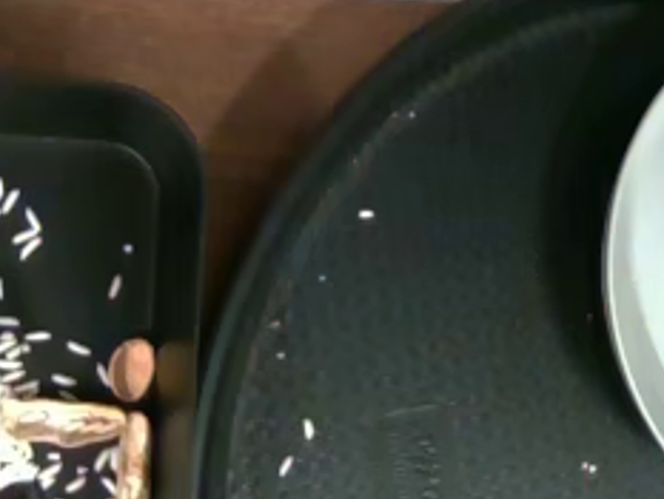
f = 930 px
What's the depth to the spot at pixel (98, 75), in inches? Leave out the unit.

11.1

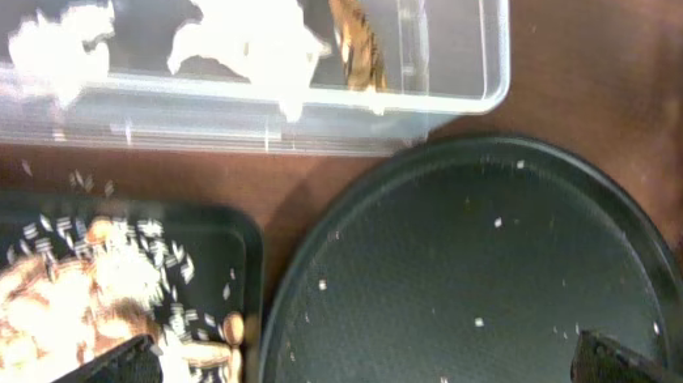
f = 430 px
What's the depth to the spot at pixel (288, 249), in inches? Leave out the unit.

11.5

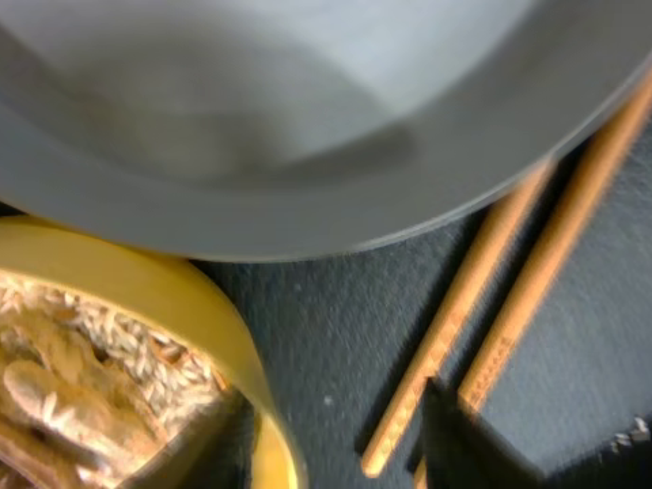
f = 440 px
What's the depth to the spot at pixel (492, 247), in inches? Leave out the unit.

5.1

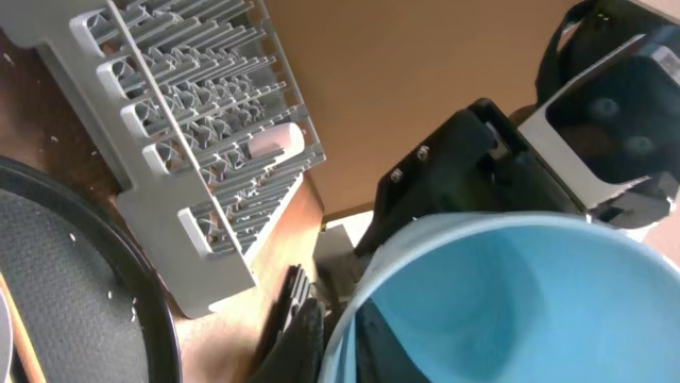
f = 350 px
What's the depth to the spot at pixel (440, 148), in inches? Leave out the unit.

6.3

